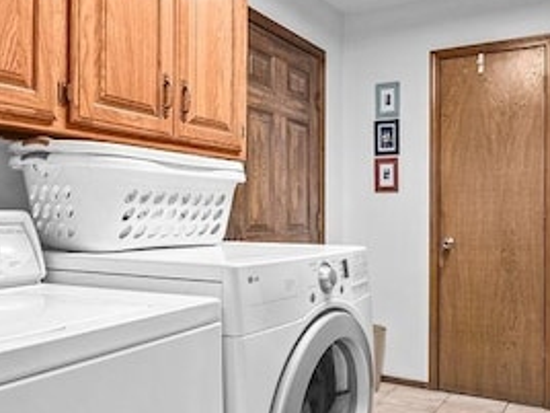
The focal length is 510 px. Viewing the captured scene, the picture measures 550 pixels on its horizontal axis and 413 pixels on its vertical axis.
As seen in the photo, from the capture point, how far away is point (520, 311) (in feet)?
9.36

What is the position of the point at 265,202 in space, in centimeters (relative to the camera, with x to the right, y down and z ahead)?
(-2, -2, 287)

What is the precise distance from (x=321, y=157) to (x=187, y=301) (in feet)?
7.68

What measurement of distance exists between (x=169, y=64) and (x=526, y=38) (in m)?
2.15

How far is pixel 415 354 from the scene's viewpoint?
3249mm

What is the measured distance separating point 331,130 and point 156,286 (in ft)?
7.86

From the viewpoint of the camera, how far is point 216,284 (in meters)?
1.15

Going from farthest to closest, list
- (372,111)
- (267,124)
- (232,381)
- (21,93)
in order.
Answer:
1. (372,111)
2. (267,124)
3. (21,93)
4. (232,381)

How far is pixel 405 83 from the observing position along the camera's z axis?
3304mm

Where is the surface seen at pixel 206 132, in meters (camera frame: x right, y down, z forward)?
(-0.23, -0.27, 1.98)

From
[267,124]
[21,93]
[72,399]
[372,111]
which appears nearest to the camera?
[72,399]

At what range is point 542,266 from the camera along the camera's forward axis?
2770mm

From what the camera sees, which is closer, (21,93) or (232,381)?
(232,381)

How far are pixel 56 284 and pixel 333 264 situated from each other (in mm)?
735

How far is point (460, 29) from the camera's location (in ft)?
10.1

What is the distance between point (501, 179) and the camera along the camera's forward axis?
115 inches

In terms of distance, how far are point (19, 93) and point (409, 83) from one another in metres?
2.46

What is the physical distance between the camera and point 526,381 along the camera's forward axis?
2.81 m

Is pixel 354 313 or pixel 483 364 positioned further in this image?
pixel 483 364

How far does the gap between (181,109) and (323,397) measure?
108 cm

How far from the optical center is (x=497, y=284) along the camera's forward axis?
9.60ft

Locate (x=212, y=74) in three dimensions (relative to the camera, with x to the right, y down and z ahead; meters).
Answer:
(-0.21, -0.49, 2.00)

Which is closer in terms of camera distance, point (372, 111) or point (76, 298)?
point (76, 298)
